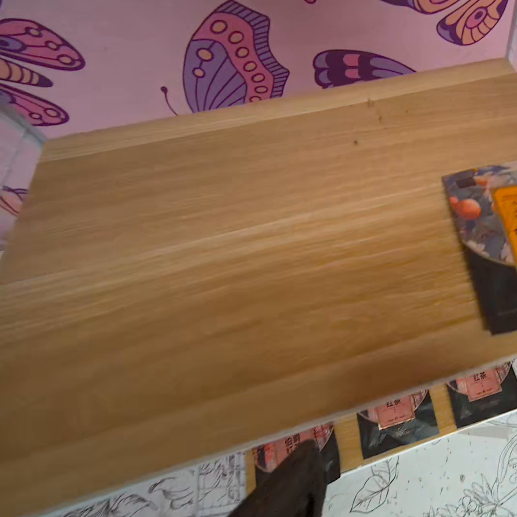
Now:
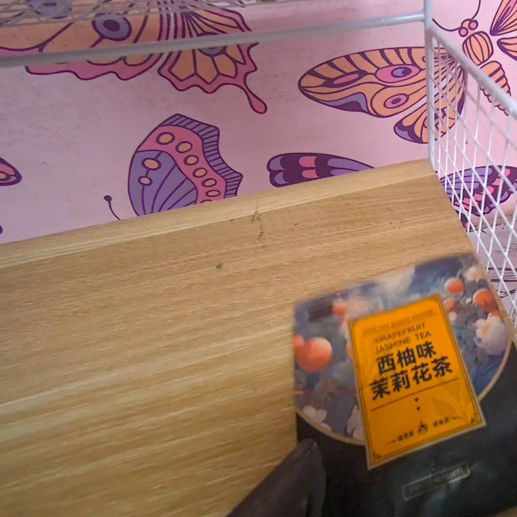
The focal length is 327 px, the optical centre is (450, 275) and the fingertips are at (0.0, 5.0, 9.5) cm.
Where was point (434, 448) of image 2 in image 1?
out of view
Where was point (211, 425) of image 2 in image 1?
[393, 246]
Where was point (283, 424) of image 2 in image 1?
[442, 247]
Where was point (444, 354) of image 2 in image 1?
out of view
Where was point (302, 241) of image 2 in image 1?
[417, 125]
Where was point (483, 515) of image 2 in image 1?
out of view
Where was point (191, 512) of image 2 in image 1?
[400, 292]
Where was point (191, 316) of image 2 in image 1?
[349, 178]
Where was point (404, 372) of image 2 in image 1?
out of view
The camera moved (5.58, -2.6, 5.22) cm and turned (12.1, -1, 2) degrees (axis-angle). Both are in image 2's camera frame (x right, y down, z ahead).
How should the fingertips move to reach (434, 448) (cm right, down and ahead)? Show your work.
Match in image 1: out of view, so can't triangulate
Depth ≈ 10.2 cm
Right of the camera ≈ -0.5 cm
Down from the camera ≈ 5.1 cm
From the fingertips = (right, down, depth) - fingertips = (-0.5, 5.1, 10.2) - (0.0, 5.0, 9.5) = (-0.5, 0.1, 0.7) cm
Between the fingers? maybe
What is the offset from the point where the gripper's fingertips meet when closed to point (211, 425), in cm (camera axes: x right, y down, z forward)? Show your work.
Match in image 1: (393, 246)
Lens distortion: small
With the camera's turn undone = (393, 246) rotated by (-12.1, 1, -2) degrees = (399, 317)
Shift in x = 399 - 211 = 188 px
Pixels from centre = 399 - 450 = -51 px
Depth = (focal length · move right - pixels from centre · move ahead) / shift = (327 · 5.58 - (-51) · 5.22) / 188 = (1824.66 - (-266.22)) / 188 = 2090.88 / 188 = 11.1 cm
Right of the camera ≈ -8.1 cm
Down from the camera ≈ 4.8 cm
From the fingertips = (right, down, depth) - fingertips = (-8.1, 4.8, 11.1) - (0.0, 5.0, 9.5) = (-8.1, -0.2, 1.6) cm
Between the fingers? no
